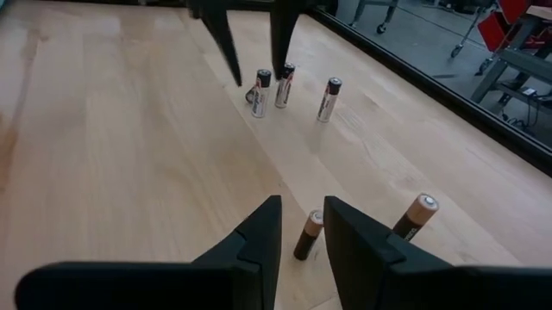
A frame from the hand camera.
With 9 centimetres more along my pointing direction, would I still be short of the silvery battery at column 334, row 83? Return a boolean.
true

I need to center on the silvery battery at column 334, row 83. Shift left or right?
right

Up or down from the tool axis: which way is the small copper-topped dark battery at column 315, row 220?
down

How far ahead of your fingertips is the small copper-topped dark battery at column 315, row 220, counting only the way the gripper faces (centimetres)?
3.7 centimetres

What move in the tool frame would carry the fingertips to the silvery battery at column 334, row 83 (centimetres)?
right 4.4 centimetres, then up 2.7 centimetres, then forward 19.0 centimetres

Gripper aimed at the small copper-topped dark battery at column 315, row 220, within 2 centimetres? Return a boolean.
false

